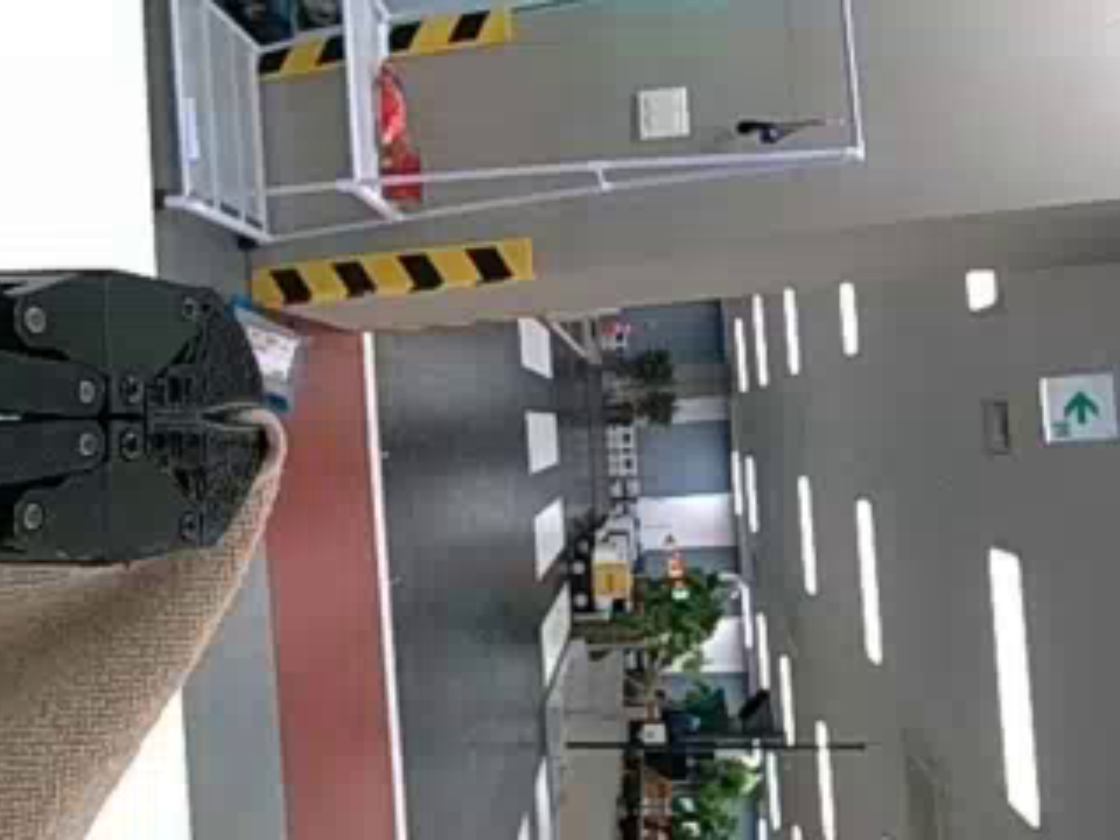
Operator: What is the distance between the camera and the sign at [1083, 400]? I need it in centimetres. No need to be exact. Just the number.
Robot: 256
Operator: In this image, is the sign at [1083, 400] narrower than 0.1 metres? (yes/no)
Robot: no
